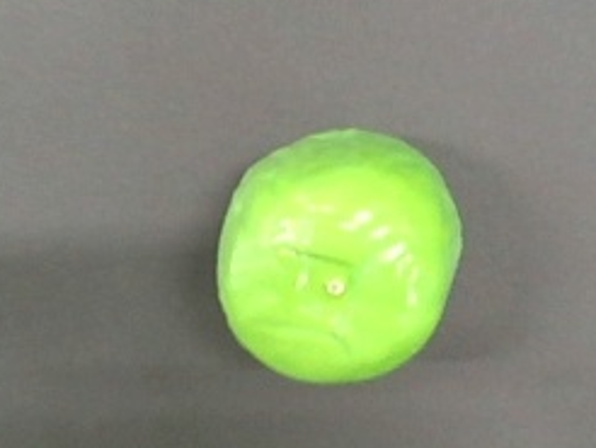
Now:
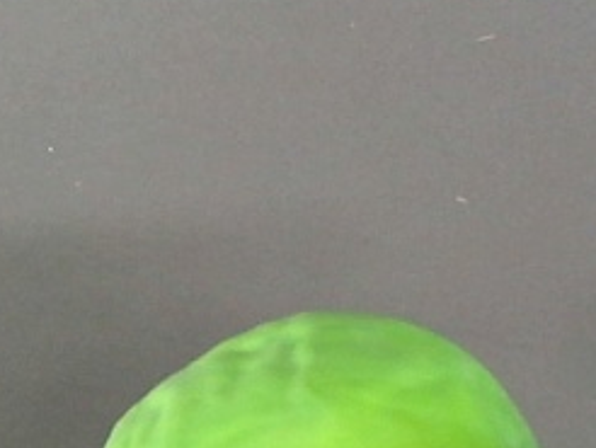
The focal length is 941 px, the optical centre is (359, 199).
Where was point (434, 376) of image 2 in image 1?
moved
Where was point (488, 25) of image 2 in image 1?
out of view
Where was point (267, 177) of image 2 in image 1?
out of view
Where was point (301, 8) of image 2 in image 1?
out of view
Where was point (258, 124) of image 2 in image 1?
out of view
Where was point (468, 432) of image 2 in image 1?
moved
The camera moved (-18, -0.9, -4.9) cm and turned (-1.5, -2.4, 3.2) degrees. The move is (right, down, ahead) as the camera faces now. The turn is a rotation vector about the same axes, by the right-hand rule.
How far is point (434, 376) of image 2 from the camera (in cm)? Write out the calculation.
In image 1: it moved, so can't triangulate
Depth by eye ≈ 12.9 cm
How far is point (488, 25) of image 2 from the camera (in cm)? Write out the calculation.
In image 1: out of view, so can't triangulate
Depth by eye ≈ 35.4 cm
